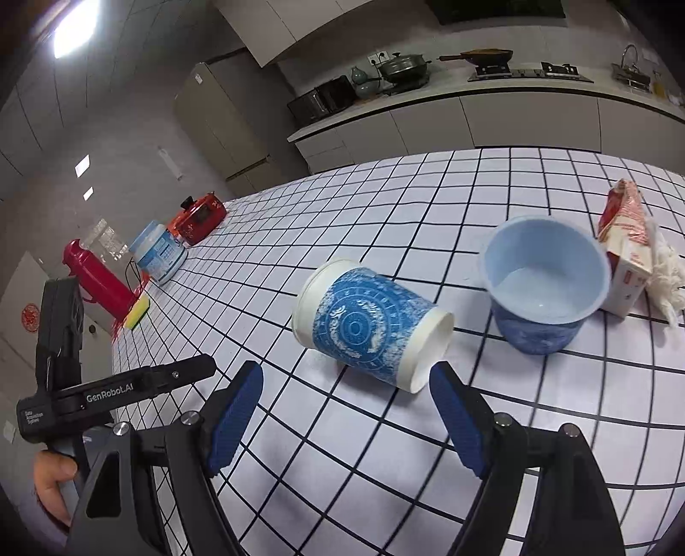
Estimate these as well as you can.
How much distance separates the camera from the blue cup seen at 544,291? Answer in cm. 15.0 centimetres
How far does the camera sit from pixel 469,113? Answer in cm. 101.5 centimetres
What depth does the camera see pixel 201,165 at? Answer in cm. 213.6 centimetres
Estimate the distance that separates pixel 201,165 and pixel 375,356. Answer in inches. 110.7 inches
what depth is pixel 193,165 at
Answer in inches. 81.8 inches
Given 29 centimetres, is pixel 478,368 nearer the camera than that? Yes
